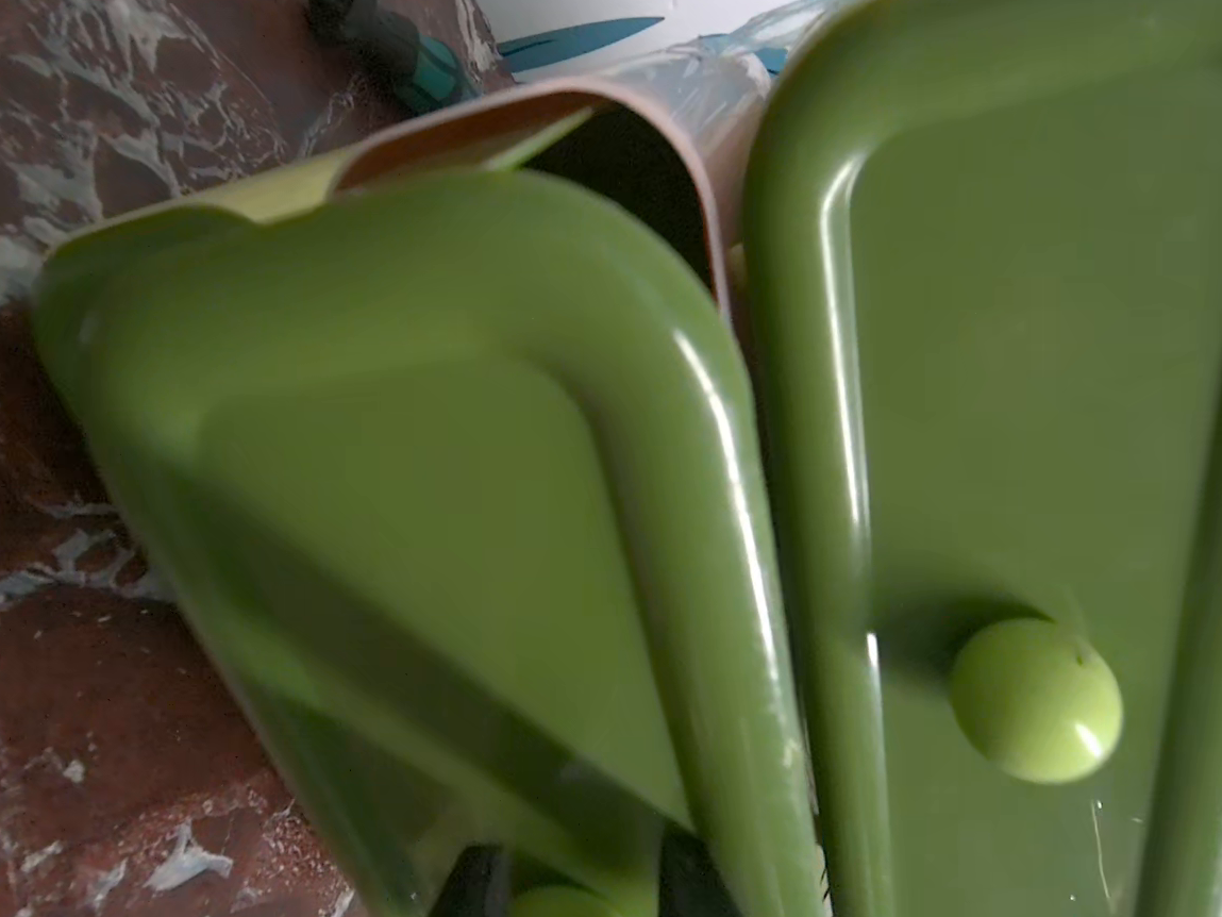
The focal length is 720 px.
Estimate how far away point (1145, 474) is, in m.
0.089
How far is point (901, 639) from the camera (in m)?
0.108
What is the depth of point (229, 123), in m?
0.218
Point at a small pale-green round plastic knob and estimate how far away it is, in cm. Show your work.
Pixel: (1034, 681)
Edges: (983, 754), (1091, 645)
Size in pixels = √((1091 - 983)² + (754 - 645)²) = 153 px
Physical size ≈ 2.1 cm
Distance from the camera = focal length × physical size / size in pixels = 720 × 2.1 / 153 = 9.9 cm
